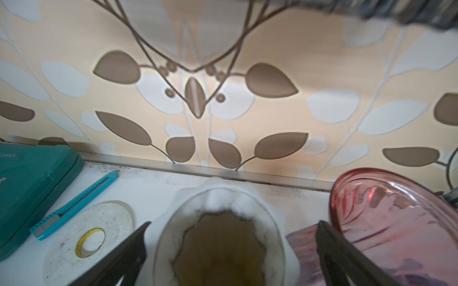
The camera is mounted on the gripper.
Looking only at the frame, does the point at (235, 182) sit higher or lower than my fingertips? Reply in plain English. The point at (235, 182) is higher in the frame.
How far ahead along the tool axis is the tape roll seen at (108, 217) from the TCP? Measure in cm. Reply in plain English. Only counting the approach direction, the tape roll seen at (108, 217) is forward of the fingertip plane by 15.0 cm.
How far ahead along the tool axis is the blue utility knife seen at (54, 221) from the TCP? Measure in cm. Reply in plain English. Only counting the approach direction, the blue utility knife seen at (54, 221) is forward of the fingertip plane by 13.7 cm.
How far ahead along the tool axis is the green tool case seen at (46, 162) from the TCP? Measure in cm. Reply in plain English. Only counting the approach direction, the green tool case seen at (46, 162) is forward of the fingertip plane by 21.0 cm.
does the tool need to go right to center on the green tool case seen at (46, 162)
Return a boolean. false
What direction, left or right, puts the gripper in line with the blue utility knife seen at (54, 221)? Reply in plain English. Compared with the jaws, the blue utility knife seen at (54, 221) is off to the left.
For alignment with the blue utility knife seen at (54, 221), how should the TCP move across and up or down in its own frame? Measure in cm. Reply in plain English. In the gripper frame, pointing the fingers straight at the blue utility knife seen at (54, 221) calls for a shift of 32.9 cm to the left and 16.8 cm down.
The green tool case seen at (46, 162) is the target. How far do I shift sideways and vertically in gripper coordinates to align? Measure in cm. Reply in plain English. To line the gripper up with the green tool case seen at (46, 162) in its own frame, it should move 38.4 cm to the left and 9.7 cm down.
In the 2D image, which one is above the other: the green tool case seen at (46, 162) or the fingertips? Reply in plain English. In the 2D image, the green tool case seen at (46, 162) is above the fingertips.
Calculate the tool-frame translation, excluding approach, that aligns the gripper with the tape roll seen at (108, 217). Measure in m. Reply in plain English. The in-plane displacement from the gripper axis to the tape roll seen at (108, 217) amounts to 0.240 m to the left and 0.176 m down.
